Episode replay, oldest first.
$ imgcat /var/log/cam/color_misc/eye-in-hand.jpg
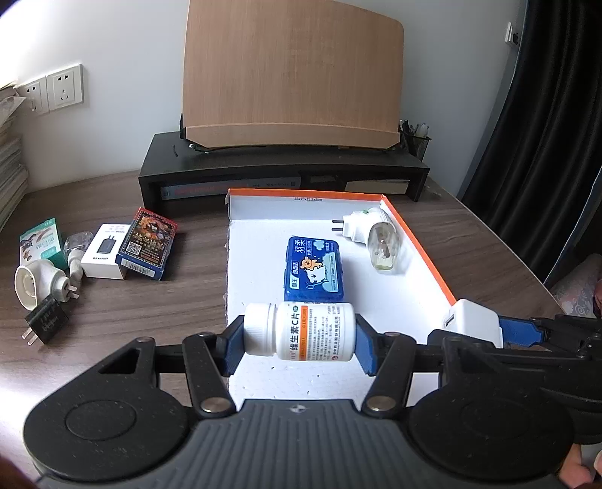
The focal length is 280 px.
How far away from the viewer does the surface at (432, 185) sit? 23.9in.
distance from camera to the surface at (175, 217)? 15.2in.
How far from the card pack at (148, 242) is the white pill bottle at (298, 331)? 9.8in.
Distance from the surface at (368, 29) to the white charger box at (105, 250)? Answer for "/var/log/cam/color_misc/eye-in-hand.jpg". 21.5in.
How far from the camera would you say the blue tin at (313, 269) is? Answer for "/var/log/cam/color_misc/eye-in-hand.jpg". 11.5in.
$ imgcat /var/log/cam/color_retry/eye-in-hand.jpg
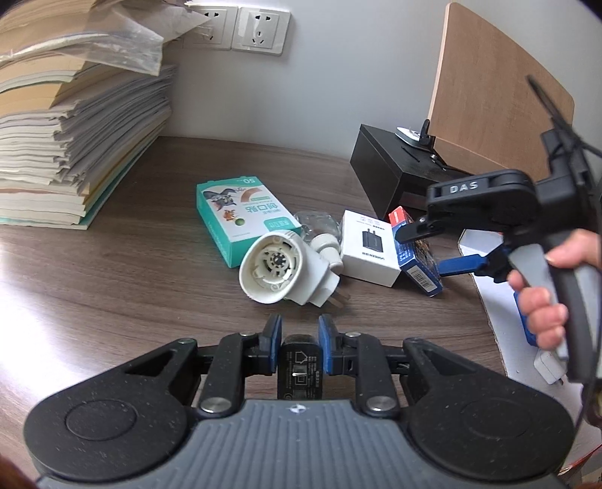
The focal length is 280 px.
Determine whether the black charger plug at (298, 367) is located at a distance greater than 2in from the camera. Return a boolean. True
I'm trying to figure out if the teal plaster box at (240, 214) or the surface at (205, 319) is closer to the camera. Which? The surface at (205, 319).
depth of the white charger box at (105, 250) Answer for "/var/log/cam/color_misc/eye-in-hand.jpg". 11.0in.
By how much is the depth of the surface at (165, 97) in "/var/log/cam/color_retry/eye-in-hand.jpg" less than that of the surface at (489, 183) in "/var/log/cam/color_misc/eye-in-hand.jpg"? 15.0in.
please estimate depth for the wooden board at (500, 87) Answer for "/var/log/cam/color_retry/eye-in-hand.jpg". 12.0in.
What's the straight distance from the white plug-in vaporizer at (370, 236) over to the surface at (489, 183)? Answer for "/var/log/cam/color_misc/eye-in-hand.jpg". 28.5in.
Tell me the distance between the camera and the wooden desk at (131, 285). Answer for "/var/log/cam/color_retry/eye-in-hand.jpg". 8.0in.
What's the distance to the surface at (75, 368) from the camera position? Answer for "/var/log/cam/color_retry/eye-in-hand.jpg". 5.4in.
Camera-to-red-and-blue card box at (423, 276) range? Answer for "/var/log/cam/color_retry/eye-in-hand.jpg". 9.8in.
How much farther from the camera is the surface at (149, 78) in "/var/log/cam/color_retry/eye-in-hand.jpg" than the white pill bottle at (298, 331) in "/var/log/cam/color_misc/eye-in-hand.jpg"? 6.2in.
